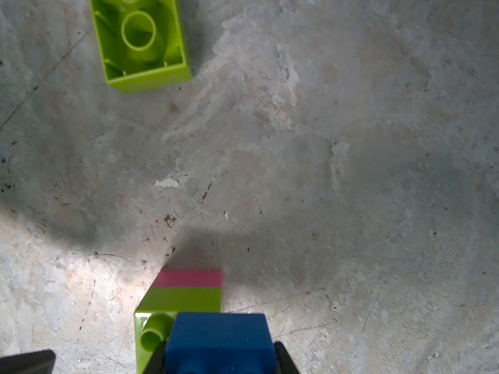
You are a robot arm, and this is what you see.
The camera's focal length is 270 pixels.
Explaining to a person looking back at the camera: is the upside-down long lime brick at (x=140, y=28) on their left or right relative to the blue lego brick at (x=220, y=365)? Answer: Right.
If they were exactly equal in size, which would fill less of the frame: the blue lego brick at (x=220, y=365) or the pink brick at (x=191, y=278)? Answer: The pink brick.
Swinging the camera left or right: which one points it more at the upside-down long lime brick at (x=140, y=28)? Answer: Left.
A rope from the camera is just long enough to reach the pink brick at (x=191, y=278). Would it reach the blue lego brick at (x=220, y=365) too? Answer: Yes.
